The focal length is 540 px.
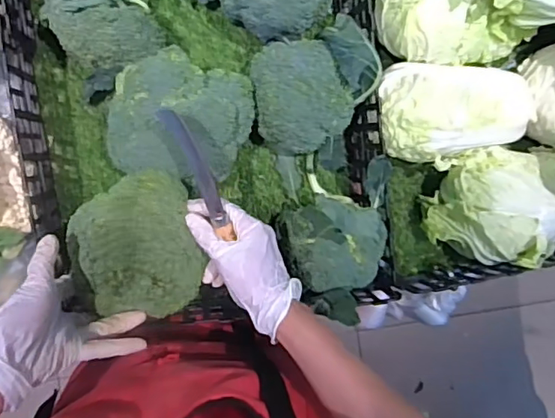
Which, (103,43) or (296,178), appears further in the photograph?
(296,178)

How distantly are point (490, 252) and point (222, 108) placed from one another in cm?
33.3

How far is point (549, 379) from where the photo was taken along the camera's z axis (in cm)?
162.1

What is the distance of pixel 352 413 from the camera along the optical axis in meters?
0.443

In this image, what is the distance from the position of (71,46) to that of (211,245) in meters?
0.249

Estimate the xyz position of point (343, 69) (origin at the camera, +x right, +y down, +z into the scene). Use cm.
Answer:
(6.7, -14.3, 55.5)

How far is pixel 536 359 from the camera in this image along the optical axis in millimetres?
1616

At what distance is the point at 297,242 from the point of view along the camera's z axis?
1.939 ft

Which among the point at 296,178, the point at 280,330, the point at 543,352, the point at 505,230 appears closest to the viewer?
the point at 280,330

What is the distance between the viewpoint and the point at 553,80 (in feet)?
2.010

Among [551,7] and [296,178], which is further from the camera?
[296,178]

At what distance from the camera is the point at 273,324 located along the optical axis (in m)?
0.490

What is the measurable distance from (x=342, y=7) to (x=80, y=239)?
409 mm

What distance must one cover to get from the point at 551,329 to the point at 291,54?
1397 millimetres

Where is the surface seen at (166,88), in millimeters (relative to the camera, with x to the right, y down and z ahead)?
(-107, -115, 511)

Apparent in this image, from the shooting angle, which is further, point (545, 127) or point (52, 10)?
point (545, 127)

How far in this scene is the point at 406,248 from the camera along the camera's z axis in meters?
0.660

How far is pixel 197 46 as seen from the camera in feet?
2.080

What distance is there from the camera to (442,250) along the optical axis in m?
0.669

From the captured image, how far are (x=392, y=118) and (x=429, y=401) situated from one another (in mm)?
1210

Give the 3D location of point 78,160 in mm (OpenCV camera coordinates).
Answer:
(-237, -58, 632)

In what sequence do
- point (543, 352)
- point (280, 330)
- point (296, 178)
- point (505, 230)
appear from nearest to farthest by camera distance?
point (280, 330) < point (505, 230) < point (296, 178) < point (543, 352)

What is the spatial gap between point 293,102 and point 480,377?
132.7 cm
